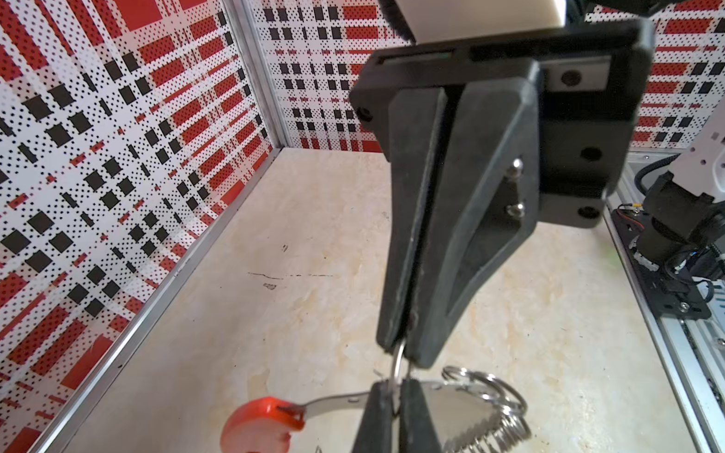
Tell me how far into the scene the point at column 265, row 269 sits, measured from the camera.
Approx. 55.1 cm
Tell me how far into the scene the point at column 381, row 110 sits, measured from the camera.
Approx. 12.3 cm
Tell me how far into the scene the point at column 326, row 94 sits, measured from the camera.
Approx. 75.1 cm
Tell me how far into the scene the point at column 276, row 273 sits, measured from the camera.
Approx. 54.3 cm
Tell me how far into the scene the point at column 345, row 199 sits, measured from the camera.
Approx. 64.5 cm
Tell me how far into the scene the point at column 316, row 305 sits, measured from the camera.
Approx. 48.8 cm
